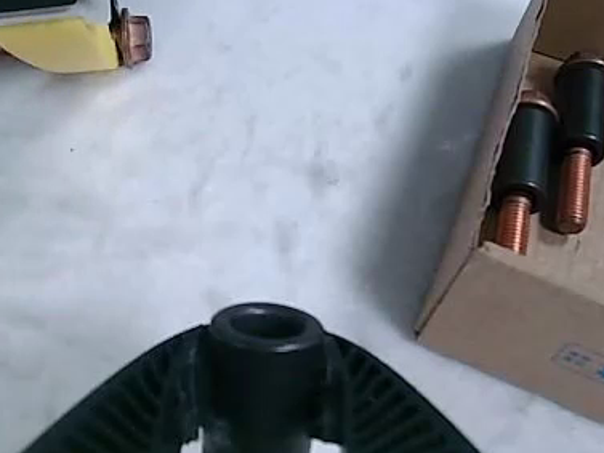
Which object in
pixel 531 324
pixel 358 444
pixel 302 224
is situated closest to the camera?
pixel 358 444

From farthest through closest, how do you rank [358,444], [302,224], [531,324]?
[302,224]
[531,324]
[358,444]

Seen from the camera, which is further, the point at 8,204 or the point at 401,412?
the point at 8,204

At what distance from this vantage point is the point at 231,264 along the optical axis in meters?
0.205

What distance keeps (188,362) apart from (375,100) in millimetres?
147

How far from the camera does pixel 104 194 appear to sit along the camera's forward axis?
21.3 centimetres

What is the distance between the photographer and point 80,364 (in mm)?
184

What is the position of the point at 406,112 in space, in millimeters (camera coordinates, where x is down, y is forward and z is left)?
(-38, 244, -35)

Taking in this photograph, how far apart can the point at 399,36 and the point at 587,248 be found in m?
0.099

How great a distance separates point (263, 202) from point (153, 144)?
4.0cm

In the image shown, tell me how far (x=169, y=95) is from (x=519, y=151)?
111 mm

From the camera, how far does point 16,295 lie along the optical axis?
19.2 cm

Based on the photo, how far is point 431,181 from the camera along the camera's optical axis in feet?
0.757

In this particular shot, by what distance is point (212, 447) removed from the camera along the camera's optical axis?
0.413ft

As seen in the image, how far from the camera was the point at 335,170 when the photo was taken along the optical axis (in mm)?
228

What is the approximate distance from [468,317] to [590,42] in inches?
5.06

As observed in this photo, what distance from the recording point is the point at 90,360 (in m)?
0.185

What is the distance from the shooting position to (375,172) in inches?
9.04

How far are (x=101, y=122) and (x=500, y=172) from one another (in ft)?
0.405

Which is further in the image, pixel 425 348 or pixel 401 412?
pixel 425 348

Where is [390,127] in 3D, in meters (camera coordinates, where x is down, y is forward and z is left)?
(-0.033, 0.240, -0.029)

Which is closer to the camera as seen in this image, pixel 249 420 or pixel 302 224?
pixel 249 420

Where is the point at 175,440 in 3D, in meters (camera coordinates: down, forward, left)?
(0.032, 0.108, 0.019)
